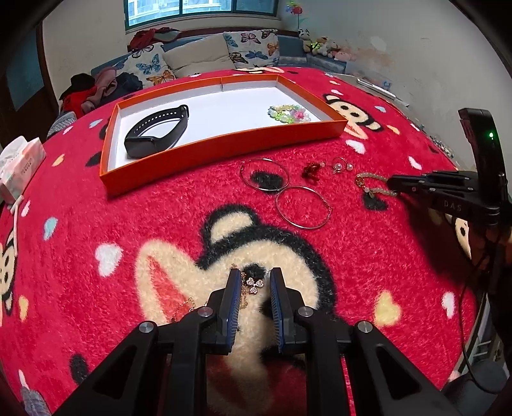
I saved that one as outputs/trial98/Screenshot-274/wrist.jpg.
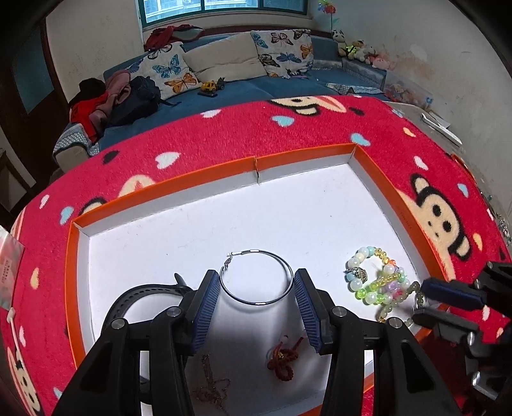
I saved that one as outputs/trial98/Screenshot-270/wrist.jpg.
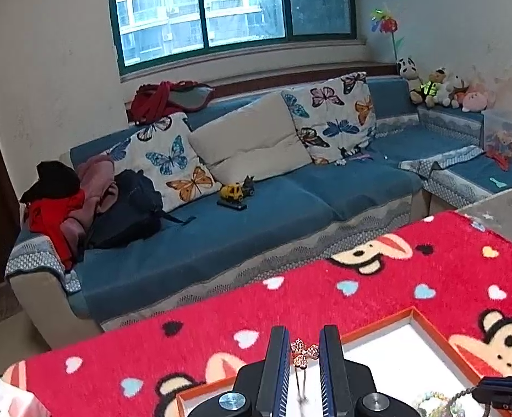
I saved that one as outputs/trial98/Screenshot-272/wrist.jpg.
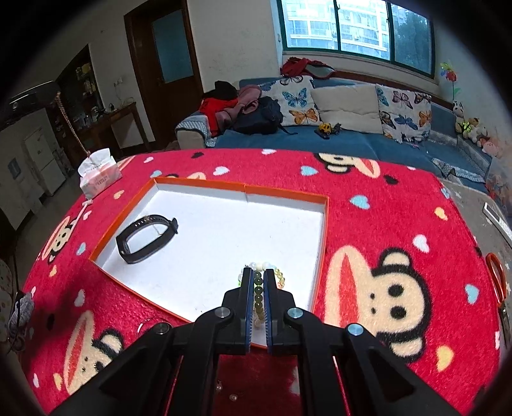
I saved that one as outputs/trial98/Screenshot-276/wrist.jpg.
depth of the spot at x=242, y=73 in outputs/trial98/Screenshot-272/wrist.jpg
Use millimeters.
approx. 2462 mm

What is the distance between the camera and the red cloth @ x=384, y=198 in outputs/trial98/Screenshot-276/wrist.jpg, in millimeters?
approx. 267 mm

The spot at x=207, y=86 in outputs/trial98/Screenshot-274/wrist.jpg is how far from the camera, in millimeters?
approx. 270 mm

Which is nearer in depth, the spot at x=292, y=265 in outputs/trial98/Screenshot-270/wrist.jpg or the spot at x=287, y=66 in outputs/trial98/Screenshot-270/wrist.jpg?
the spot at x=292, y=265 in outputs/trial98/Screenshot-270/wrist.jpg

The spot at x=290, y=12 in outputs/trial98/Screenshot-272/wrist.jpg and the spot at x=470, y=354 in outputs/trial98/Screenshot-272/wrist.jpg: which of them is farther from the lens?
the spot at x=290, y=12 in outputs/trial98/Screenshot-272/wrist.jpg

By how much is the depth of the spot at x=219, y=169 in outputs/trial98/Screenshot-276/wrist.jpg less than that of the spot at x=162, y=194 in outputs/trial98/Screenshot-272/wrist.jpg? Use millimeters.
1179 mm

